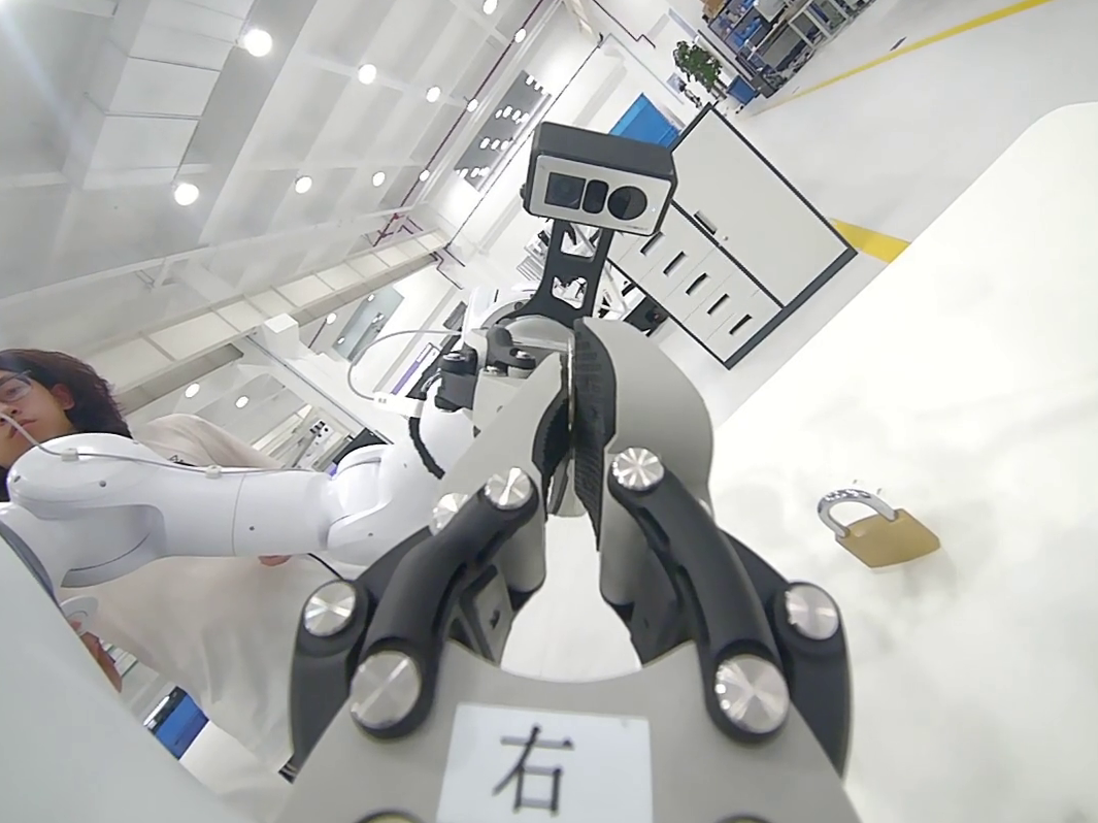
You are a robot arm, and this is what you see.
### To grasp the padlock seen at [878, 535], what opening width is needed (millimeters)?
Around 55 mm.

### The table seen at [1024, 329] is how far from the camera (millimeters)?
Around 290 mm.

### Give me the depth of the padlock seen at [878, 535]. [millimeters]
Around 273 mm.

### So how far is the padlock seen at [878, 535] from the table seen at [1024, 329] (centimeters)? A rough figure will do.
Around 16 cm.

